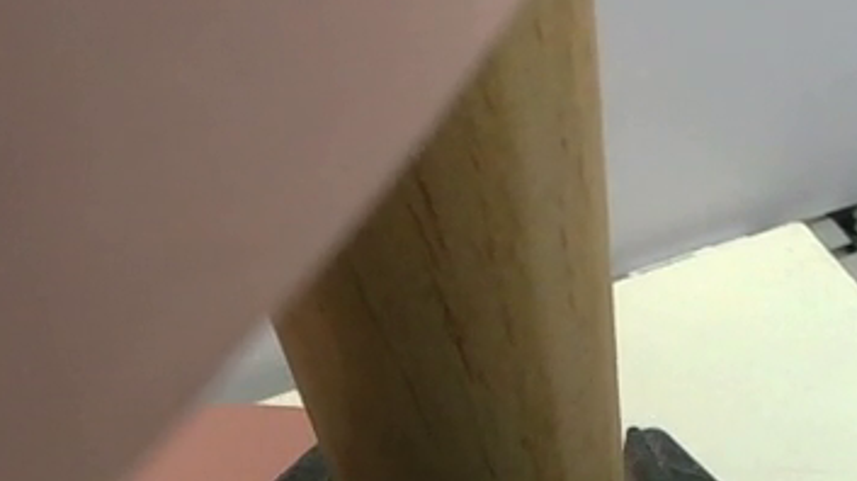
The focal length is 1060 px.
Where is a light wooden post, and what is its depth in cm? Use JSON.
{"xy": [450, 346], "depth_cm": 8.2}
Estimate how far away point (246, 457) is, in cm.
21.3
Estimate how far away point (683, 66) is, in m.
0.464
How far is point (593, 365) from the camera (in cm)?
9.4
